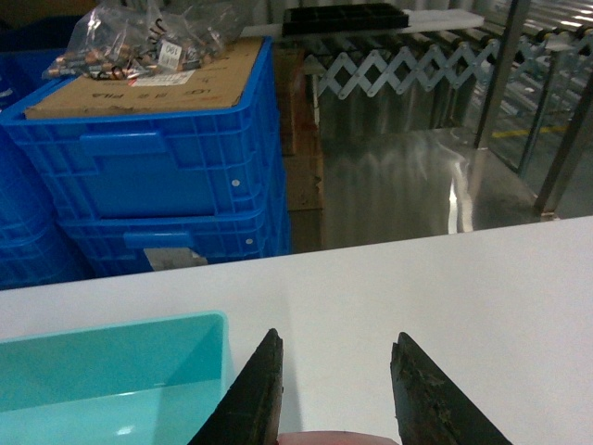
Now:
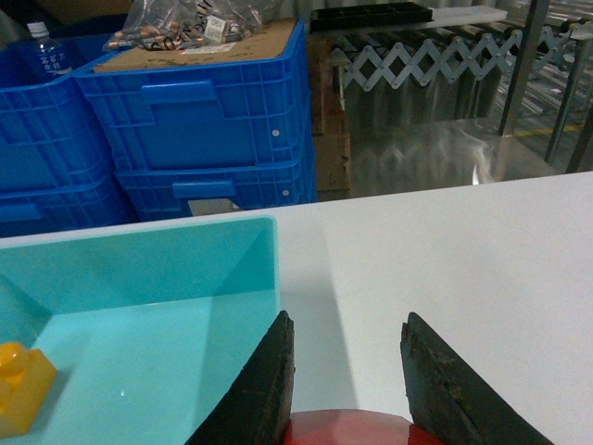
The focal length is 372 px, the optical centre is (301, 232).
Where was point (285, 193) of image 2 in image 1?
[249, 241]
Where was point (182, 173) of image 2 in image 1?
[135, 223]
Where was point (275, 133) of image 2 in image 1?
[235, 182]
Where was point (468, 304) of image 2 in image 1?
hidden
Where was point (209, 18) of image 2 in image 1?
[164, 43]
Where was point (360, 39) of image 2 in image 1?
[335, 43]
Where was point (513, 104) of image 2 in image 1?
[489, 121]
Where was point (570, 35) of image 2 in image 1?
[545, 46]
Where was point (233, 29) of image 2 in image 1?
[191, 55]
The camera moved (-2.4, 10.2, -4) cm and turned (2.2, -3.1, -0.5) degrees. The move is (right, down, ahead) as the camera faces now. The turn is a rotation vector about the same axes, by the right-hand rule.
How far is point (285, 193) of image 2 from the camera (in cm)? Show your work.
Match in image 1: (249, 241)
Lens distortion: small
With the camera's turn undone = (249, 241) rotated by (-2.2, 3.1, 0.5) degrees = (269, 255)
Disparity in y = 255 - 193 = 62 px
Pixels from centre = 255 - 232 = 23 px
Depth = (focal length · move down - pixels from centre · move ahead) / disparity = (372 · 10.2 - 23 · (-4)) / 62 = (3794.4 - (-92)) / 62 = 3886.4 / 62 = 62.7 cm
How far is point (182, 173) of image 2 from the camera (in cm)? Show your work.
Match in image 1: (135, 223)
Lens distortion: small
With the camera's turn undone = (135, 223) rotated by (-2.2, 3.1, 0.5) degrees = (159, 236)
Disparity in y = 236 - 173 = 63 px
Pixels from centre = 236 - 232 = 4 px
Depth = (focal length · move down - pixels from centre · move ahead) / disparity = (372 · 10.2 - 4 · (-4)) / 63 = (3794.4 - (-16)) / 63 = 3810.4 / 63 = 60.5 cm
